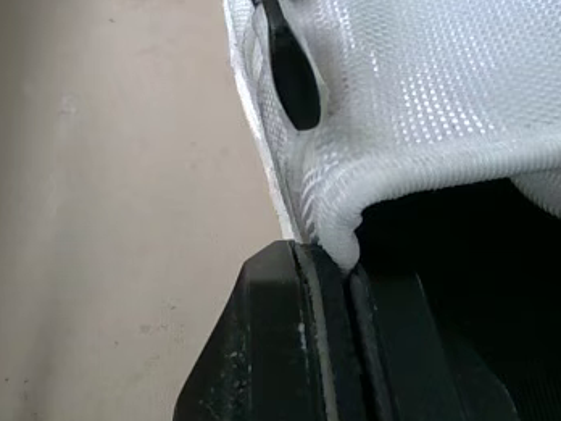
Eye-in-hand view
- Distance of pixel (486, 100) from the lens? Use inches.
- 3 inches
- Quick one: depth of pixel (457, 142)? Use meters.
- 0.08 meters
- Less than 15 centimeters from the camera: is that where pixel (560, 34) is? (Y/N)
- Y
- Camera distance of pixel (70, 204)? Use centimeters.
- 15 centimeters
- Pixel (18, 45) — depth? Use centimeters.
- 18 centimeters
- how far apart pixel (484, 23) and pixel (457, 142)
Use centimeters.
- 3 centimeters
